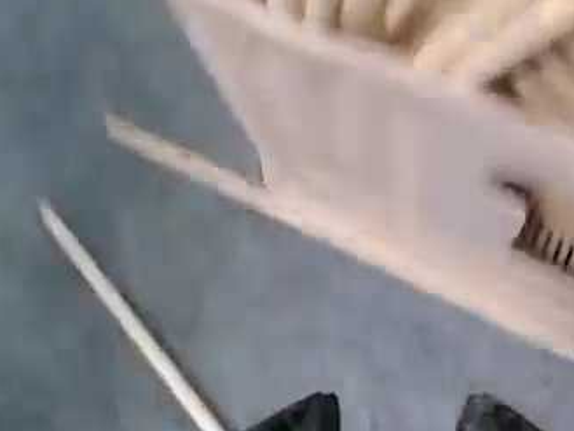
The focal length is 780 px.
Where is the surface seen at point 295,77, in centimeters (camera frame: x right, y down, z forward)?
(0.2, -3.0, 17.8)

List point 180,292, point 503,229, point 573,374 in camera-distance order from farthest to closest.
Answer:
1. point 180,292
2. point 573,374
3. point 503,229

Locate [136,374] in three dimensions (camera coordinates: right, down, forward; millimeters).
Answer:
(-51, 55, 280)

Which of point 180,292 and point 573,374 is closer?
point 573,374

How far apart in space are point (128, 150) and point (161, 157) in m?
0.012

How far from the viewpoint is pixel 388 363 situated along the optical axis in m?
0.268

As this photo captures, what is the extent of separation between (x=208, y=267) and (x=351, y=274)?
51 millimetres

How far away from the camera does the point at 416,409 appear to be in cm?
26.3

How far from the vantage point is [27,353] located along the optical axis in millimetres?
287

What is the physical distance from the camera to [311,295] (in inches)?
10.91

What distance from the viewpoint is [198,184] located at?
11.51 inches

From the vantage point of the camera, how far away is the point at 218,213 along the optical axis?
28.9 cm

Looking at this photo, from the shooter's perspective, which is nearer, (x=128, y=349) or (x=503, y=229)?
(x=503, y=229)

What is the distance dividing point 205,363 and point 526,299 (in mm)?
114

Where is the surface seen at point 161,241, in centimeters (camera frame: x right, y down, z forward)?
(-4.4, 1.0, 28.9)

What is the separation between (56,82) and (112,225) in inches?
2.31

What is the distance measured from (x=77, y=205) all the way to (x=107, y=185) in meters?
0.012

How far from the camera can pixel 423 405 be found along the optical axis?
0.863 ft

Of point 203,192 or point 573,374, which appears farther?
point 203,192

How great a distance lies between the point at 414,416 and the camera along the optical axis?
26.3 cm

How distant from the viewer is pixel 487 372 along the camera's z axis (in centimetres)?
26.2

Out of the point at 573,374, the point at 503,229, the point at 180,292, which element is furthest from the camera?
the point at 180,292

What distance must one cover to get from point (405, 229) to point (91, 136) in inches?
4.70
